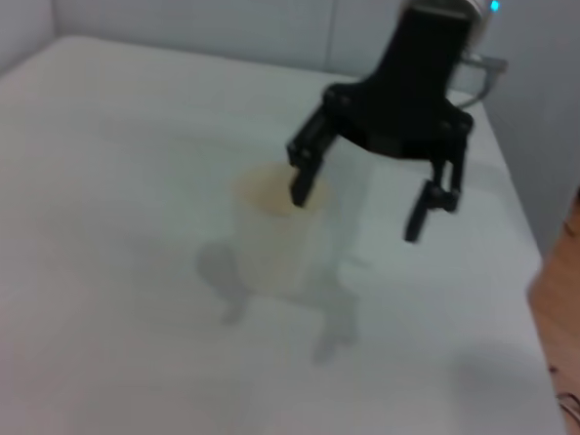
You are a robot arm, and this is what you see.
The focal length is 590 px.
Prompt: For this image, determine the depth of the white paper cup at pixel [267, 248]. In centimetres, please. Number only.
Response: 40.3

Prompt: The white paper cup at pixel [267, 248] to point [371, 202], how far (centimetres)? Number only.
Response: 19.2

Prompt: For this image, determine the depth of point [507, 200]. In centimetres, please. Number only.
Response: 60.4

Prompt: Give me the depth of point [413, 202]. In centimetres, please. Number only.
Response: 57.5

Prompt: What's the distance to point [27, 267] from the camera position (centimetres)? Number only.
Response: 43.0

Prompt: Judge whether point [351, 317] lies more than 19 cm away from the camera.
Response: yes

